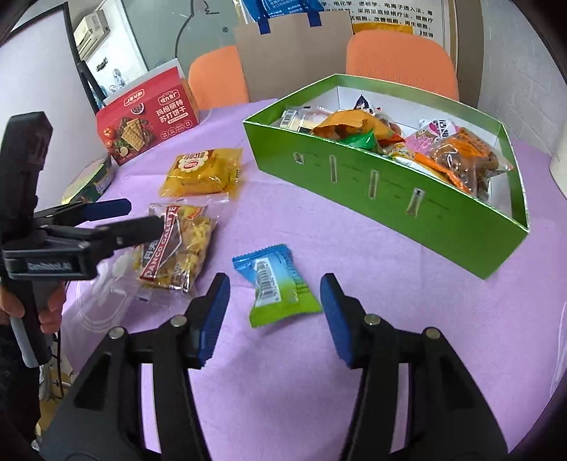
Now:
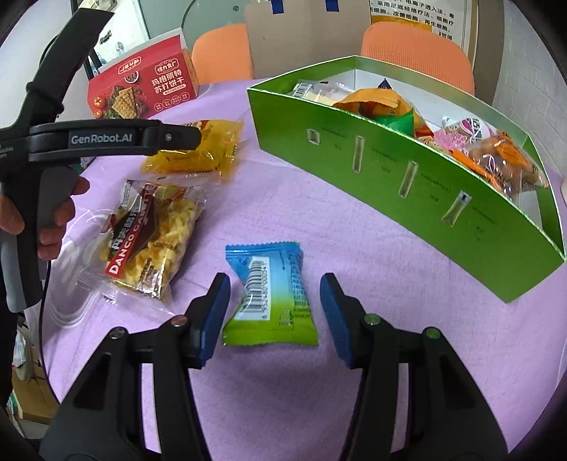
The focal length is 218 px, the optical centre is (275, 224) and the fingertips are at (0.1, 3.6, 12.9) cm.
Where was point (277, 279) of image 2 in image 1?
[278, 271]
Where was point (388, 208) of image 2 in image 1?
[363, 209]
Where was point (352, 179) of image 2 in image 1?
[332, 189]
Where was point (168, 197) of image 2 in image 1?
[188, 215]
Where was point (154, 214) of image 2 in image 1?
[178, 229]
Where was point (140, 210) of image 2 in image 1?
[166, 227]
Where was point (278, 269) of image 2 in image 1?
[277, 264]
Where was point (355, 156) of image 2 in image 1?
[331, 171]
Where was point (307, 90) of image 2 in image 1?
[293, 116]
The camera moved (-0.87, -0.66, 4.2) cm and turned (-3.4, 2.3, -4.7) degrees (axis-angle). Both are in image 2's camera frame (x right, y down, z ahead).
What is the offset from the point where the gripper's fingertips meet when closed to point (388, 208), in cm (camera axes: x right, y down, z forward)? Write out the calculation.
Same point in image 1: (363, 209)
Lens distortion: too large to triangulate
Depth: about 14.2 cm
Right of the camera: about 8.1 cm
Down from the camera: about -1.2 cm
Offset = (right, down, depth) - fingertips = (8.1, -1.2, 14.2) - (0.1, 3.6, 12.9) = (8.0, -4.8, 1.3) cm
Would the fingertips close on that exact spot? no
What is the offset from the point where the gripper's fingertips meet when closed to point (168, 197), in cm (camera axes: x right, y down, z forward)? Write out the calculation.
Same point in image 1: (188, 215)
Lens distortion: too large to triangulate
Depth: about 14.5 cm
Right of the camera: about -7.9 cm
Down from the camera: about -2.0 cm
Offset = (right, down, depth) - fingertips = (-7.9, -2.0, 14.5) - (0.1, 3.6, 12.9) = (-8.0, -5.6, 1.6) cm
Would the fingertips close on that exact spot? no
